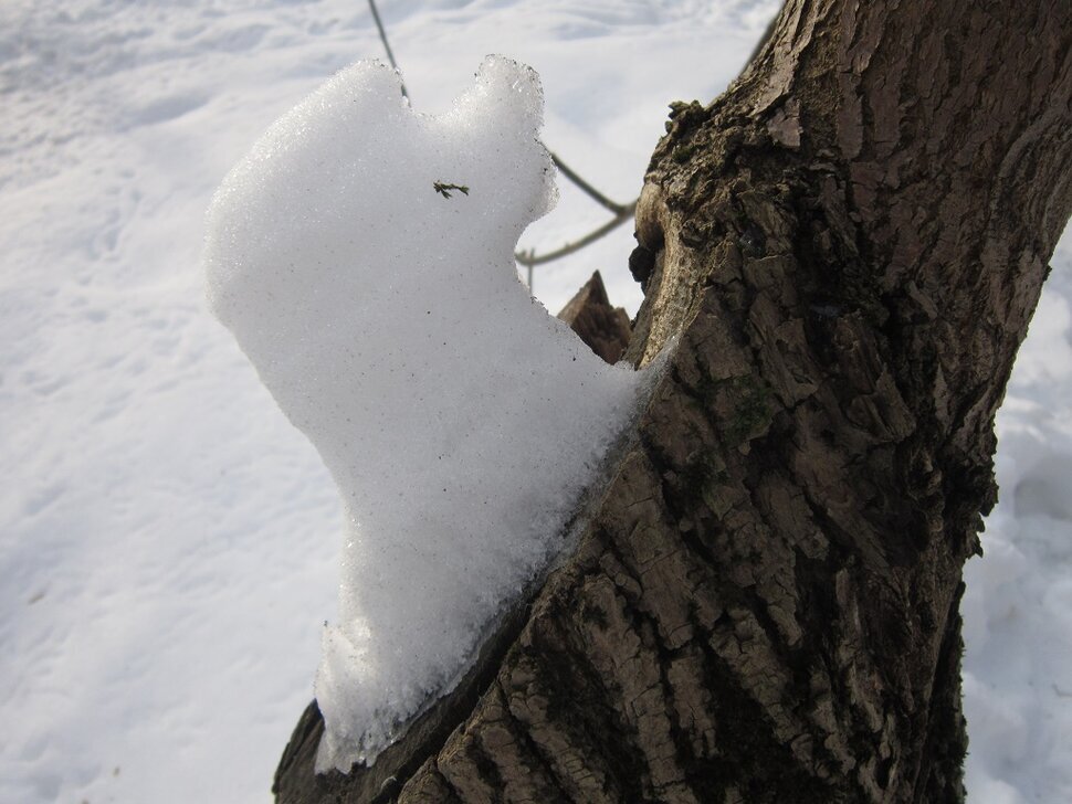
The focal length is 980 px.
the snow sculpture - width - 14.0 centimeters
